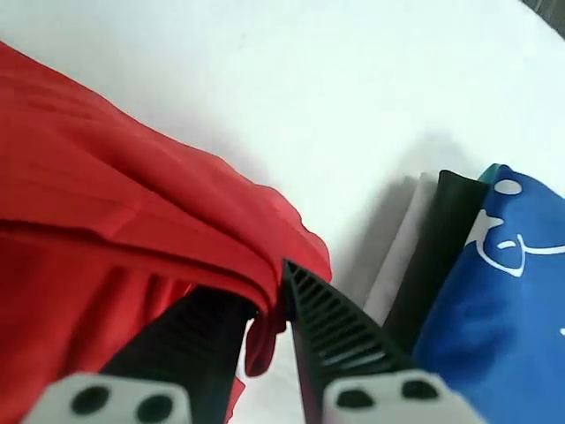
Between the spot at column 116, row 337 and the spot at column 334, row 102, which is at greater depth? Answer: the spot at column 334, row 102
Between the spot at column 496, row 361 and the spot at column 99, row 78, which is at greater depth? Answer: the spot at column 99, row 78
20 in: is the spot at column 475, row 199 farther than that from the camera? Yes or no? Answer: no
